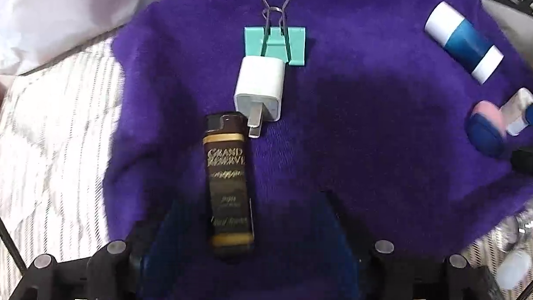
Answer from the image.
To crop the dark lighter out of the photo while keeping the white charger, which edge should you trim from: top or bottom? bottom
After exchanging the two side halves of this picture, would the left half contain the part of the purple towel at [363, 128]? yes
